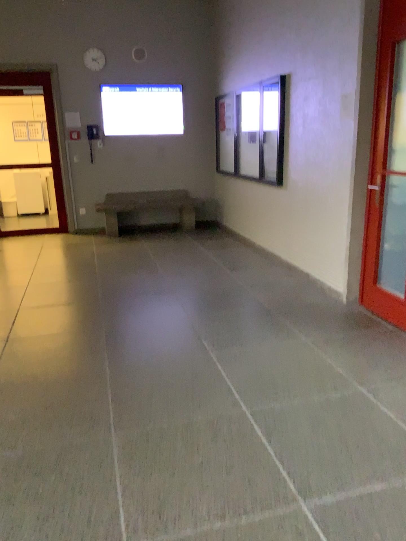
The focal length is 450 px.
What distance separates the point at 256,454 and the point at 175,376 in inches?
32.3

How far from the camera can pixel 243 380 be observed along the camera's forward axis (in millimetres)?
2645

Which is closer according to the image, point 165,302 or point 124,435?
point 124,435

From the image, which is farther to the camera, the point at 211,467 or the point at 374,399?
the point at 374,399

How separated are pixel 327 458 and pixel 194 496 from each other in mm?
619

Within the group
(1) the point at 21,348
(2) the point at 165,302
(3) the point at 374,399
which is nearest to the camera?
(3) the point at 374,399

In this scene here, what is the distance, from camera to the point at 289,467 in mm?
1944

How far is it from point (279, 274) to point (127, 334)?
6.34 feet

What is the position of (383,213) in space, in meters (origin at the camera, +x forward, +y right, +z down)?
(3.42, 1.38, -0.39)

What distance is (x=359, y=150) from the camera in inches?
136

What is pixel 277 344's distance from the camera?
10.2ft

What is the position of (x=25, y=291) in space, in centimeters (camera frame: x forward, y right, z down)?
(430, -170, 26)

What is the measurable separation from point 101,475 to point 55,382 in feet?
2.98

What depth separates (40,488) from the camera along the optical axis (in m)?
1.87

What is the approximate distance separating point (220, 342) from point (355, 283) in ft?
4.23

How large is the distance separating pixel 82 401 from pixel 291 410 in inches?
44.9

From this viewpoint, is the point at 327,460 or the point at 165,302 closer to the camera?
the point at 327,460

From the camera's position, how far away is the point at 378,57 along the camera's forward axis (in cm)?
316

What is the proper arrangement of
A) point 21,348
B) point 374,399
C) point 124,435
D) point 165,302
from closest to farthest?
point 124,435
point 374,399
point 21,348
point 165,302

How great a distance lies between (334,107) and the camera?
3744 mm

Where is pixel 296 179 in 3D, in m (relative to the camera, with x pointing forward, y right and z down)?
(4.57, 0.96, -0.87)

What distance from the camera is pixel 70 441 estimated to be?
2154 mm

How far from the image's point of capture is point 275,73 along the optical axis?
15.8 feet
